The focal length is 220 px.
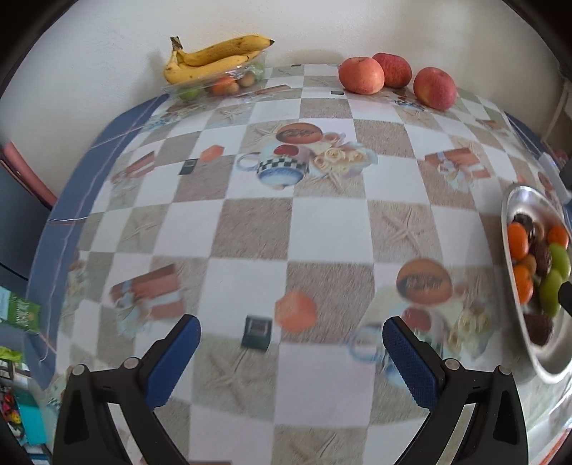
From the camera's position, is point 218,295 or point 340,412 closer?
point 340,412

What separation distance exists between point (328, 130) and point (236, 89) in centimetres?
20.4

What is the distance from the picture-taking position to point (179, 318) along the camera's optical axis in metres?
0.16

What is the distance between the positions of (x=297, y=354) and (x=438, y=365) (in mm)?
98

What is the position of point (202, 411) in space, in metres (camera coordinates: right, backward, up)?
(-0.068, -0.127, -0.124)

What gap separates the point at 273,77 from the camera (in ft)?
1.09

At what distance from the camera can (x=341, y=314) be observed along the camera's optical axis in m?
0.15

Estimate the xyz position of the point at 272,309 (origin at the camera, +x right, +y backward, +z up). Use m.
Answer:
(-0.012, -0.156, -0.042)

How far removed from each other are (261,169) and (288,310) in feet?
0.47

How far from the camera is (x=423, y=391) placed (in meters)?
0.06

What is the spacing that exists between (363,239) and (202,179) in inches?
7.05

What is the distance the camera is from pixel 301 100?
0.26 metres

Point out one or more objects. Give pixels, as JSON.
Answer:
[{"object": "bowl", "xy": [515, 200]}]

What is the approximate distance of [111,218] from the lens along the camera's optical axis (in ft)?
0.73

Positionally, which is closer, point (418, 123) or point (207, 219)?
point (207, 219)

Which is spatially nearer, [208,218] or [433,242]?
[433,242]

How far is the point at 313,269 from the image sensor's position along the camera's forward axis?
16.7 cm

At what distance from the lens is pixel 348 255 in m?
0.17
